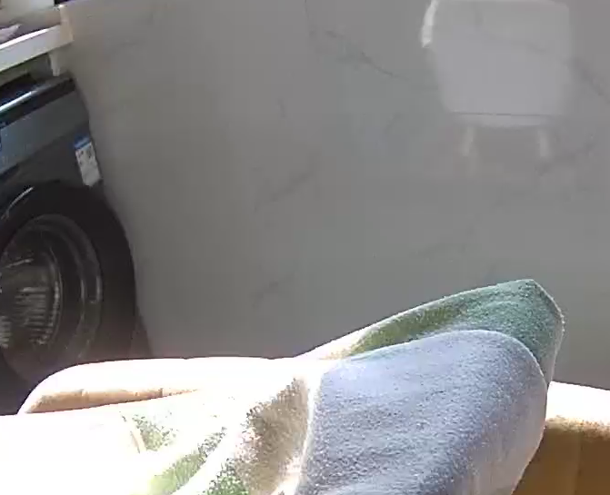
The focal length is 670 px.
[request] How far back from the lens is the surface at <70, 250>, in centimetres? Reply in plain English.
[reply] The depth of the surface at <70, 250> is 132.3 cm.
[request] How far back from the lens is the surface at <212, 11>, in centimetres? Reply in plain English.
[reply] The depth of the surface at <212, 11> is 129.2 cm.
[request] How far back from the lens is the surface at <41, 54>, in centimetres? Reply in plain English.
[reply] The depth of the surface at <41, 54> is 133.0 cm.
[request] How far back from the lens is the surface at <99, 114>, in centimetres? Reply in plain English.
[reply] The depth of the surface at <99, 114> is 146.2 cm.
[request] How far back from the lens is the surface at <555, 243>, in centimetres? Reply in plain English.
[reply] The depth of the surface at <555, 243> is 127.8 cm.
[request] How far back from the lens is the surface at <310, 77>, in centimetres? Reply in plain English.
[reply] The depth of the surface at <310, 77> is 129.3 cm.
